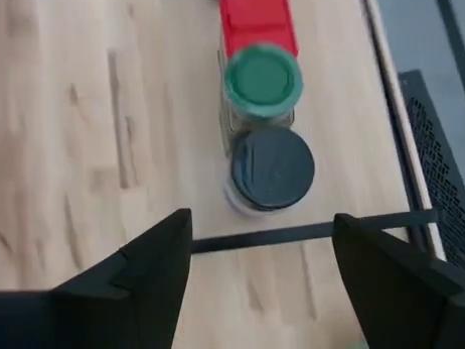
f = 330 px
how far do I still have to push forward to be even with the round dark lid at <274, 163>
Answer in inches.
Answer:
2.6
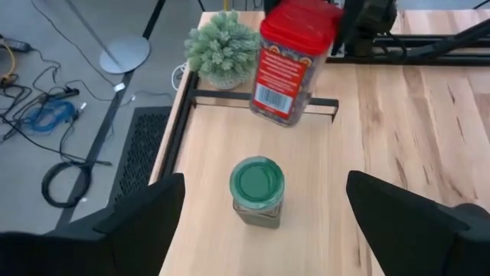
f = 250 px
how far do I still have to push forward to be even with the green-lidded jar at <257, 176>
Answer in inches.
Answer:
3.2
